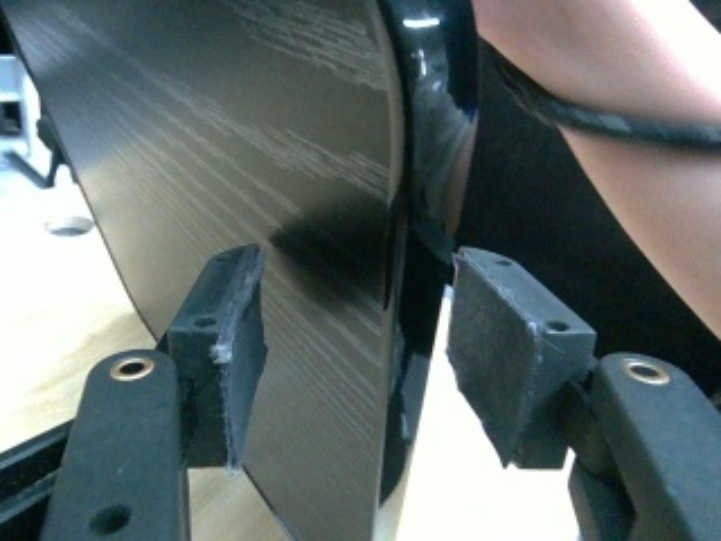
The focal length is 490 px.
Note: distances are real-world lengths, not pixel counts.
The distance from pixel column 521, row 46 to pixel column 465, row 341 is 16.5 cm.
The distance of pixel column 528, row 465 from pixel column 312, row 55 is about 7.7 cm.
Looking through the camera, pixel column 291, row 95 is about 8.7 cm away.
Out of pixel column 521, row 46 and pixel column 465, row 341, closest to the camera is pixel column 465, row 341.
Straight-line distance, pixel column 100, row 95 to pixel column 501, row 201: 115.8 cm.
